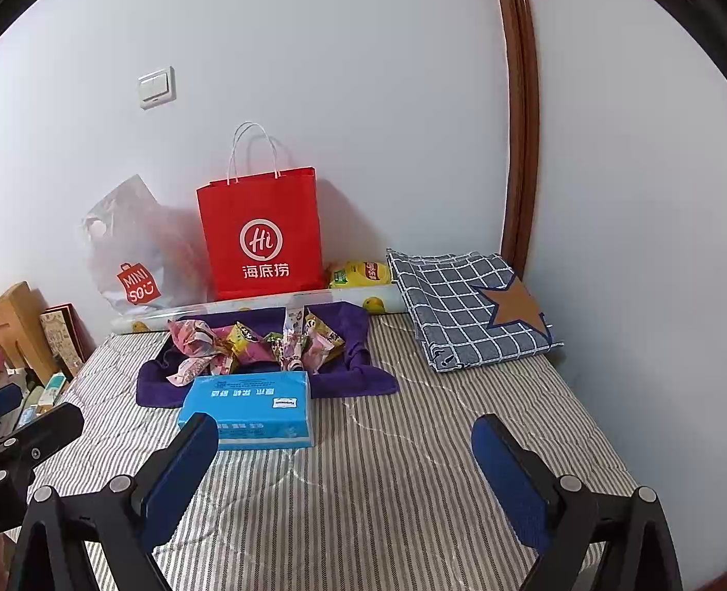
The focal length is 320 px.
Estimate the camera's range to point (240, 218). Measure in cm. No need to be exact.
55 cm
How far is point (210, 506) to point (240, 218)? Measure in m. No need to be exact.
0.48 m
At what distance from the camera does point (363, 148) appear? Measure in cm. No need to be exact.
62 cm
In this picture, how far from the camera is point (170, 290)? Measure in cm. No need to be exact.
57 cm
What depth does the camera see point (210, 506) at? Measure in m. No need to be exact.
0.25 m
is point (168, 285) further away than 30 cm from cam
yes
